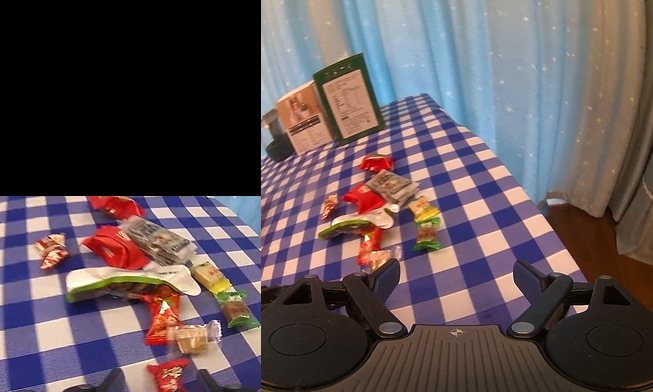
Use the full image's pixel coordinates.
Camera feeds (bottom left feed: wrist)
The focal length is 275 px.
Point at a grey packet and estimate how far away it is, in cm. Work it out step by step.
Position in the image: (158, 240)
Opposite edges: (119, 224), (190, 260)
Size in the image = √((190 − 119)² + (260 − 224)²) = 80 px
Physical size ≈ 8.7 cm
Distance = focal length × physical size / size in the image = 275 × 8.7 / 80 = 29.9 cm
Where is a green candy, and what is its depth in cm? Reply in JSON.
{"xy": [237, 308], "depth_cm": 24.4}
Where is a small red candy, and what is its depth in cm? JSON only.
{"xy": [171, 383], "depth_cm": 17.8}
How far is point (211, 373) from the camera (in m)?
0.209
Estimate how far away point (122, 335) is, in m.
0.217
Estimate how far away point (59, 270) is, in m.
0.251
